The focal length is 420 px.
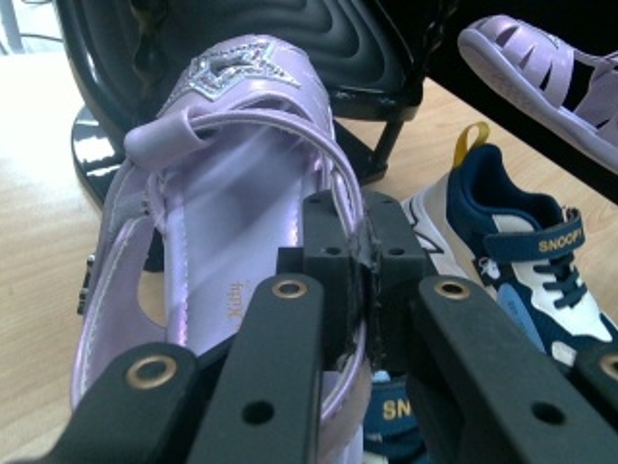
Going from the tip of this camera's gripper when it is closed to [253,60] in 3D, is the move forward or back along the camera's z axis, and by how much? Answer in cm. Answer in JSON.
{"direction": "forward", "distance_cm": 3.5}

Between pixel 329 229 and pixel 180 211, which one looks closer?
pixel 329 229

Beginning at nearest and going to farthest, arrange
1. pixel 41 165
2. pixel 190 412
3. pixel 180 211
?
pixel 190 412
pixel 180 211
pixel 41 165

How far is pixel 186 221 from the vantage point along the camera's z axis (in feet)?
0.445

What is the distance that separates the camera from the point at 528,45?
275mm

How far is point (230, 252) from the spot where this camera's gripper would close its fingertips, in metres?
0.041

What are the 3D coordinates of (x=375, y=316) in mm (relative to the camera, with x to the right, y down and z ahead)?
(14, 17, 86)

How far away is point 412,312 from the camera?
80mm

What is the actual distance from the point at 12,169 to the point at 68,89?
4.94 inches

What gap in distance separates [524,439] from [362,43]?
1.218ft

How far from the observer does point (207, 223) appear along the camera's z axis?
0.135 m

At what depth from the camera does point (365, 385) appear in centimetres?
9.8

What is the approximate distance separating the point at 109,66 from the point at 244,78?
139 mm

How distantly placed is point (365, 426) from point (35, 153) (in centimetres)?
33.5

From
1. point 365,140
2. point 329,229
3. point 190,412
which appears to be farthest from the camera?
point 365,140

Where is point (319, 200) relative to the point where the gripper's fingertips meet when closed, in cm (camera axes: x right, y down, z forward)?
(-0.5, -0.5, 1.4)

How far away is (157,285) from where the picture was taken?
0.952ft

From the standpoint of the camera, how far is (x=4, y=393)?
224 millimetres

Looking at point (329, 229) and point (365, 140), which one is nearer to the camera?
point (329, 229)

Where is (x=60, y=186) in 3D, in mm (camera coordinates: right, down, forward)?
(-193, -35, 330)

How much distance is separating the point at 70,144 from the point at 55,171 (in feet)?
0.123

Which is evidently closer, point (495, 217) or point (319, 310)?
point (319, 310)

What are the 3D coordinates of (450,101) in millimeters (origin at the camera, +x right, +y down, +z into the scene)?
(218, -200, 634)

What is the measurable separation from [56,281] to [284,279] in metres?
0.250

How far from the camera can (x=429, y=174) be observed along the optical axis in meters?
0.472

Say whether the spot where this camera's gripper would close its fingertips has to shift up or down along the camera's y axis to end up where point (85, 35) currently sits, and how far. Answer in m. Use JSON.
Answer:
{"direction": "up", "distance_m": 0.101}

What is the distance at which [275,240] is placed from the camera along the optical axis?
13.1 cm
